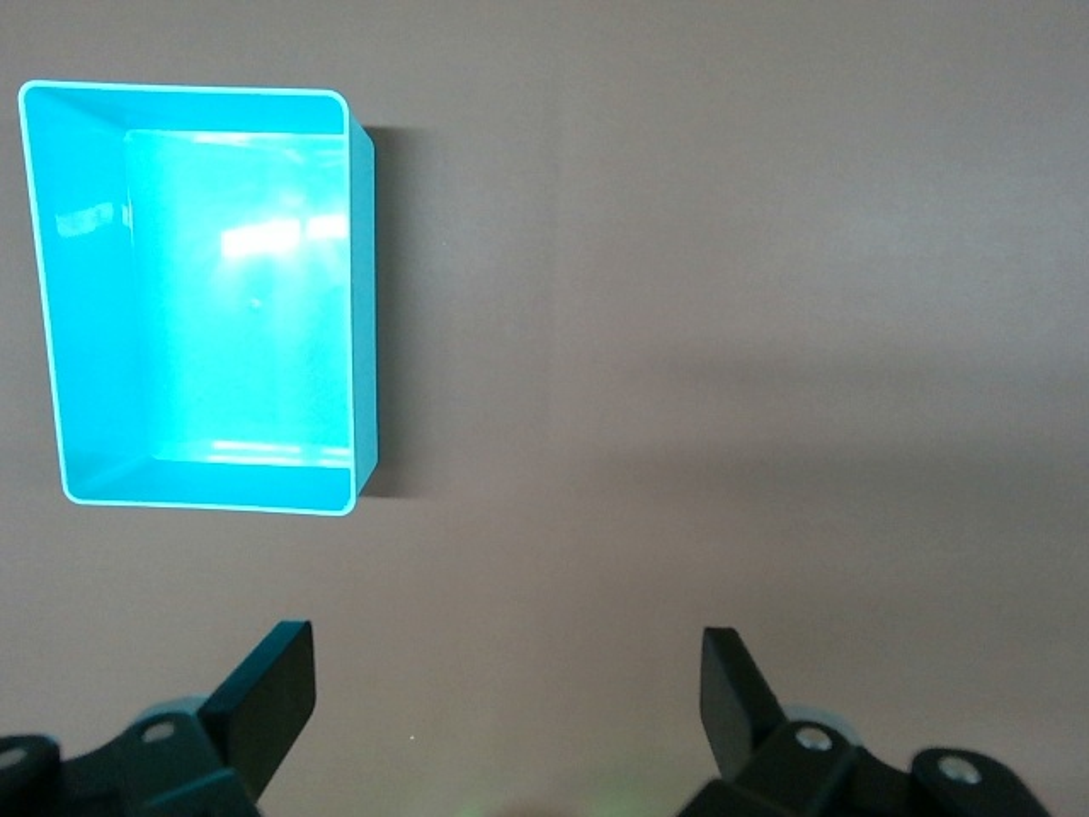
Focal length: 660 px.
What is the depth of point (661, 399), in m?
0.610
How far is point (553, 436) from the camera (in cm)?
61.9
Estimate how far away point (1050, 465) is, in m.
0.616
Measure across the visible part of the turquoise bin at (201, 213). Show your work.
Actual span ≈ 32.5 cm
Opposite edges: (196, 87), (201, 507)
Apparent span = √((201 − 196)² + (507 − 87)²) = 420 px
